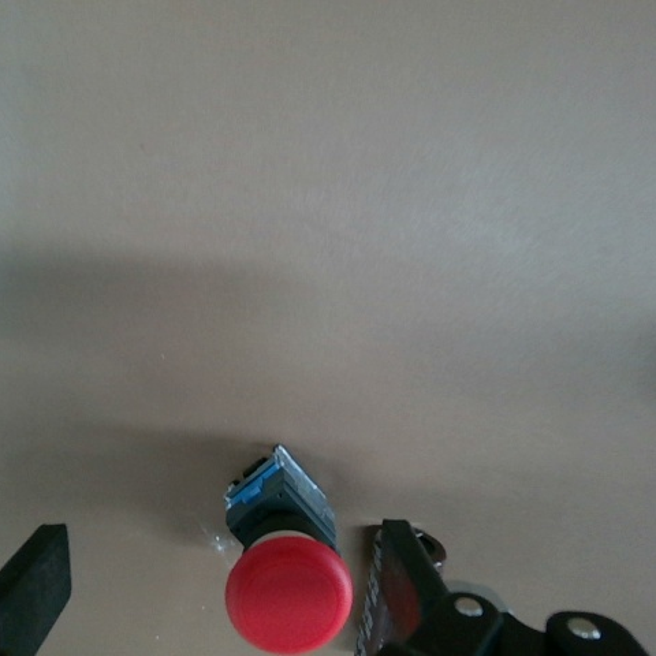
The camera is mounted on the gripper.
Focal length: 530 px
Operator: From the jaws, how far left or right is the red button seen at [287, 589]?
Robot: Approximately 1.8 centimeters right.
